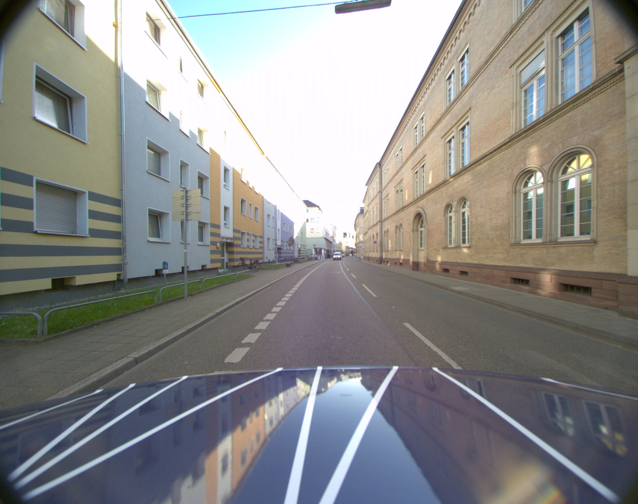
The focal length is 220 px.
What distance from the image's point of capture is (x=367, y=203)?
47172 mm

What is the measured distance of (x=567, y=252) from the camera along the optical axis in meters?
6.68

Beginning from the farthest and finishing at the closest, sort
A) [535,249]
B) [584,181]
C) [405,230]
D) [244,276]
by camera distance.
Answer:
1. [405,230]
2. [244,276]
3. [535,249]
4. [584,181]

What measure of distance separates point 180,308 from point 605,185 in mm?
11918

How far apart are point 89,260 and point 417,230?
19.8 metres

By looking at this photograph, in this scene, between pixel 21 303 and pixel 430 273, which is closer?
pixel 21 303

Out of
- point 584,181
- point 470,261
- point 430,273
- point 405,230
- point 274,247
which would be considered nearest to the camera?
point 584,181

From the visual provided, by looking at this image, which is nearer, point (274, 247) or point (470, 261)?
point (470, 261)

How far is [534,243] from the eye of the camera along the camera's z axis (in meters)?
8.00

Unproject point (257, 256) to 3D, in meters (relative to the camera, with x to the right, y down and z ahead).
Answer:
(-6.20, 0.22, 22.08)

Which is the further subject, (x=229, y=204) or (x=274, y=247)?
(x=274, y=247)

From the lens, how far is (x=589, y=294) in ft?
20.4

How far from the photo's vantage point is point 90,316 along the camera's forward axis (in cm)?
524

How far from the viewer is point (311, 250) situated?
6653 centimetres

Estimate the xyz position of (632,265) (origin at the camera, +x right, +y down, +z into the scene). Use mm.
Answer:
(6875, 239, 4936)

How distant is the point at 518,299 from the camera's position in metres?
7.78

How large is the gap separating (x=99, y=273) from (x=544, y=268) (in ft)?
47.2

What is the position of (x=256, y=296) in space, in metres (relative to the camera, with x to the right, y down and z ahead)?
(-2.53, 1.64, 8.84)

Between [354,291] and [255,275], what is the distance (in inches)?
329

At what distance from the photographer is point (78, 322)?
4.63 metres

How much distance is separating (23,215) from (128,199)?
3078 millimetres

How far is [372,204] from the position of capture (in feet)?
121

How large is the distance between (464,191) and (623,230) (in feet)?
23.2
